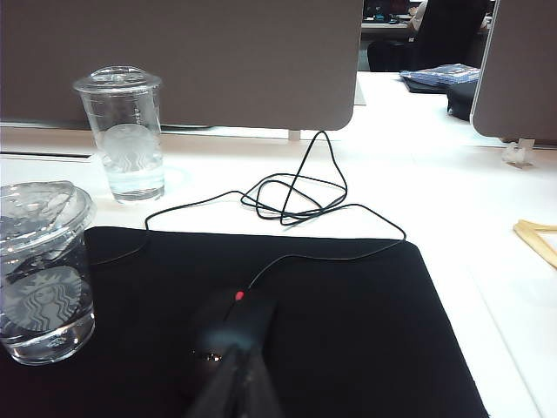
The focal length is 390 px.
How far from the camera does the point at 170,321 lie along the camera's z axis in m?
0.319

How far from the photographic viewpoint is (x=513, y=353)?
0.986ft

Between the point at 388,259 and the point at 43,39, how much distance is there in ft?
2.231

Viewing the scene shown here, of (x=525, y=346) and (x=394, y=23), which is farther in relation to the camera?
(x=394, y=23)

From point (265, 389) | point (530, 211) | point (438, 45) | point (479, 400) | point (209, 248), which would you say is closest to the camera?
point (265, 389)

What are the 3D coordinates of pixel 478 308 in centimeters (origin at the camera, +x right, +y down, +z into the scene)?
(16.8, 8.7, 34.4)

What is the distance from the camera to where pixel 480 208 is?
1.666ft

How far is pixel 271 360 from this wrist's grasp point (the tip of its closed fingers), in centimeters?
20.3

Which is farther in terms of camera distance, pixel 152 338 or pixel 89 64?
pixel 89 64

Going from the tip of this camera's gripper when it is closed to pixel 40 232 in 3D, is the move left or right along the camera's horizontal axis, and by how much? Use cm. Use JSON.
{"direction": "left", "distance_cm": 13.7}

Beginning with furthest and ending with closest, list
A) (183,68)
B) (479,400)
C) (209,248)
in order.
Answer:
(183,68)
(209,248)
(479,400)

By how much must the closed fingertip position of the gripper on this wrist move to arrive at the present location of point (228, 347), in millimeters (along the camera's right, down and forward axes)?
(-28, 55, 167)

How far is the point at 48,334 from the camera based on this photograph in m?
0.269

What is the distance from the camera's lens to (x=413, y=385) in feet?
0.884

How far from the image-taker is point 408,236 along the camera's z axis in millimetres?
445

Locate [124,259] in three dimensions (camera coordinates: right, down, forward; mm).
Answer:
(-157, 51, 391)

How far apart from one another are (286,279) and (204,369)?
0.426 ft

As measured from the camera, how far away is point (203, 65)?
67.4 centimetres

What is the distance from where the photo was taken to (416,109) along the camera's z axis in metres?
0.944

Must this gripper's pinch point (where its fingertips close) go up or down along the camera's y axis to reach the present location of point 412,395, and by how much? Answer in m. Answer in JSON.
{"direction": "down", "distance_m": 0.087}

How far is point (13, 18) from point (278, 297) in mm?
683

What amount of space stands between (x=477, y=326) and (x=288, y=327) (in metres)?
0.155

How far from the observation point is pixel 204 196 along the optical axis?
20.73 inches

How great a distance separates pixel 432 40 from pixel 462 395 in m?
2.794

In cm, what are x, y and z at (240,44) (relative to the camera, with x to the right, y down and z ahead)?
(-7.0, -26.6, 65.0)

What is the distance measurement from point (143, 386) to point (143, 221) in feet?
0.772

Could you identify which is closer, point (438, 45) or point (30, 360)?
point (30, 360)
